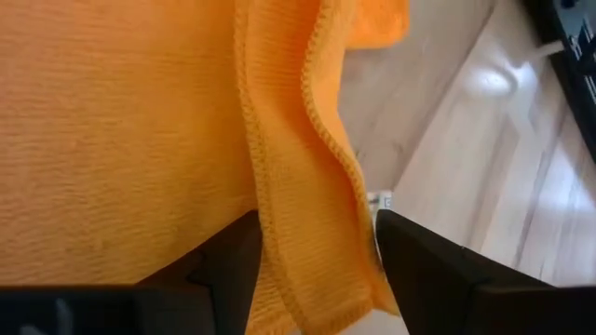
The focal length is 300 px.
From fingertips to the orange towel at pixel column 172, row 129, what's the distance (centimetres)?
6.1 centimetres
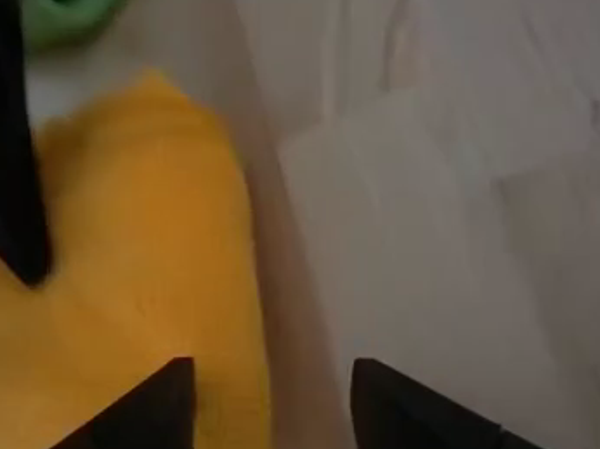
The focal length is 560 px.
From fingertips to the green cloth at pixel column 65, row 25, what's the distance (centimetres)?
15.6 centimetres
